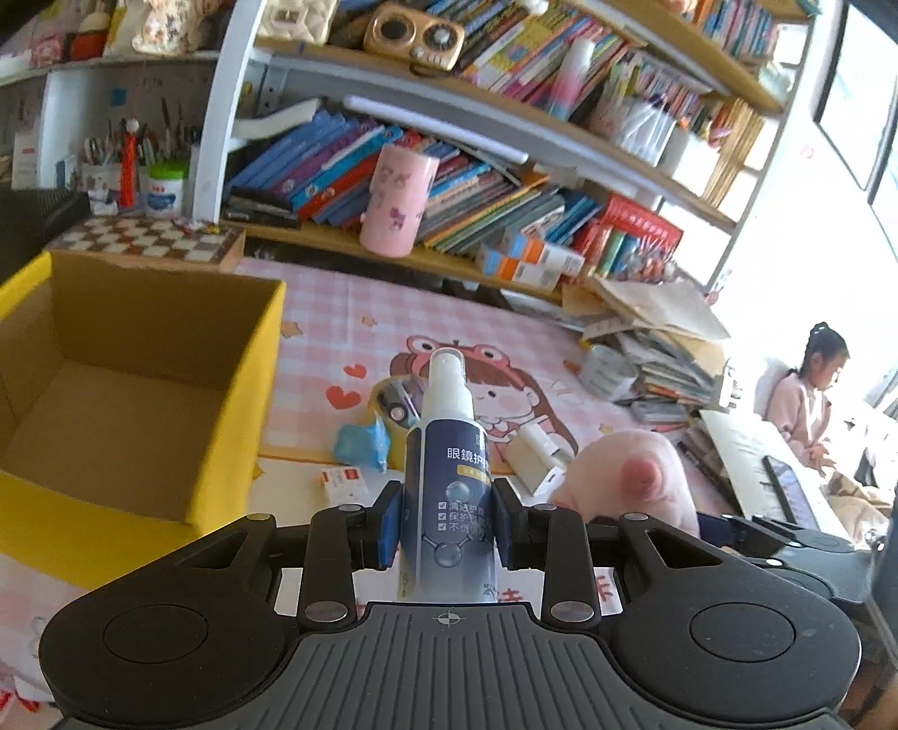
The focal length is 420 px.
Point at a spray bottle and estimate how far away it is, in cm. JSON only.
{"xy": [447, 561], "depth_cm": 11.3}
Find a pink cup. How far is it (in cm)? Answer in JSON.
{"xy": [403, 173], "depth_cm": 52.9}
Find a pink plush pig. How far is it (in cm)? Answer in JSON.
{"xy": [624, 472], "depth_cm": 19.8}
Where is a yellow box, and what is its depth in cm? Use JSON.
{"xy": [135, 378], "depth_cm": 29.6}
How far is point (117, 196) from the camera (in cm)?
52.0
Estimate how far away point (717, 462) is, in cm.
49.8
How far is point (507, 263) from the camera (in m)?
0.67
